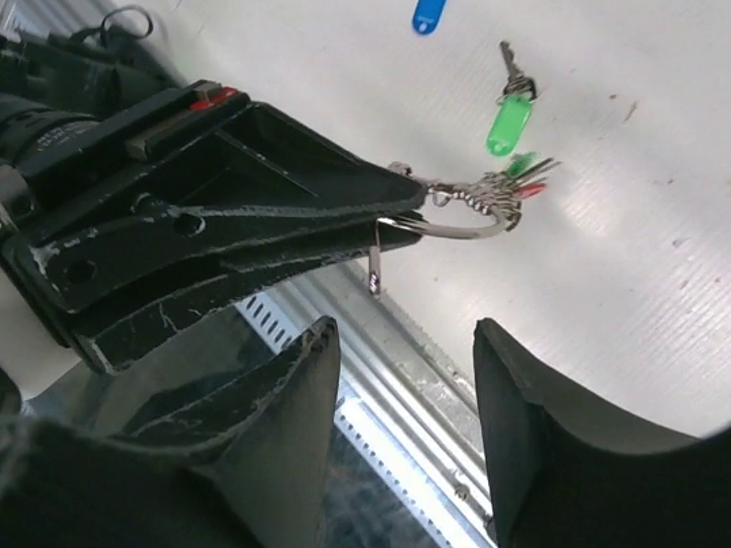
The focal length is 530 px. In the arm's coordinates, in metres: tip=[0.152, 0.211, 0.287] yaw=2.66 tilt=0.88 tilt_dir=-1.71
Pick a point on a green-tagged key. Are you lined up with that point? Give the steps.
Green-tagged key: pixel (520, 92)
Spot straight below the gripper: (546, 264)
Offset right in the image ≈ -0.022 m
Offset up in the image ≈ 0.130 m
Image right, in the arm's axes = (cos(yaw), sin(yaw)) = (cos(2.66), sin(2.66)) = (-0.886, 0.463)
Image up, in the arm's axes = (-sin(yaw), cos(yaw)) = (-0.463, -0.886)
Move = offset right × image right + offset up × image up = -0.022 × (-0.886, 0.463) + 0.130 × (-0.463, -0.886) = (-0.041, -0.125) m
Target = tip + move = (0.152, 0.211) + (-0.041, -0.125) = (0.111, 0.086) m
Distance to move = √((-0.041)² + (-0.125)²) = 0.132 m
Lined up (within 0.02 m)? 0.132 ≥ 0.02, so no
